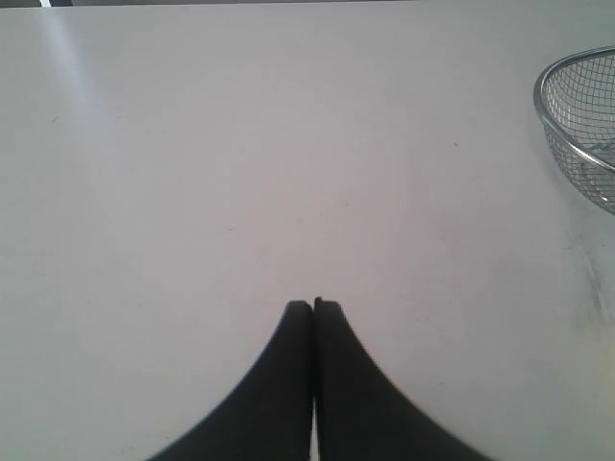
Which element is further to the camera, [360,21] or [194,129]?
[360,21]

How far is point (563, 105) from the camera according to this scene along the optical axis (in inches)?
16.11

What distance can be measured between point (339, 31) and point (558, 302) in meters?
0.442

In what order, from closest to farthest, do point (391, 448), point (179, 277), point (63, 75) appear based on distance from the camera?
point (391, 448), point (179, 277), point (63, 75)

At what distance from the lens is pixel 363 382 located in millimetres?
79

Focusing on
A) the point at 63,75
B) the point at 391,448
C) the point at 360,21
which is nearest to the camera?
the point at 391,448

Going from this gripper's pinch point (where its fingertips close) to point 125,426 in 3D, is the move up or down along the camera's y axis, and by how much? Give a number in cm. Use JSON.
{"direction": "down", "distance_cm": 7.0}

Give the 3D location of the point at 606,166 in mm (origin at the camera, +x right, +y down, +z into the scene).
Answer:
(179, -25, 285)

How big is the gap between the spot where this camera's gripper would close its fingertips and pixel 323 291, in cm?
16.5

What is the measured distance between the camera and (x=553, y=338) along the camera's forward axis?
0.259 metres

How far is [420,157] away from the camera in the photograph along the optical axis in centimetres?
39.1

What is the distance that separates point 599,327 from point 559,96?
22.1 cm

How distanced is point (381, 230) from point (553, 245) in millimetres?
111

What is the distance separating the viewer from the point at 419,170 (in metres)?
0.377

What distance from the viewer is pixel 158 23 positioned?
2.068 ft

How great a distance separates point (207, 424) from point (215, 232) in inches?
10.25

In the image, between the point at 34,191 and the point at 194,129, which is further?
the point at 194,129

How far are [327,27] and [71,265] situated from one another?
1.479ft

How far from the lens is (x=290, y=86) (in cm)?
49.1

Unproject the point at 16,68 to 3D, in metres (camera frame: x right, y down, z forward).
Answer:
(-0.320, -0.156, 0.529)

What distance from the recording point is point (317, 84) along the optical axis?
494 millimetres

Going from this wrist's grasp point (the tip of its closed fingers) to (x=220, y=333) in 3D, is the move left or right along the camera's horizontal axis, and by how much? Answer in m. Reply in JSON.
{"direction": "left", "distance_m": 0.049}

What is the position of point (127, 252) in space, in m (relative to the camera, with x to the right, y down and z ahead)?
(-0.117, 0.028, 0.310)

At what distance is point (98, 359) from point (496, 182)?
29.6cm

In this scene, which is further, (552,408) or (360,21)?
(360,21)

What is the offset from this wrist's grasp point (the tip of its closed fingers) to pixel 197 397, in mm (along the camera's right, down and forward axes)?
(-55, 60, 114)

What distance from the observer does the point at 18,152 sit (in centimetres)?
40.1
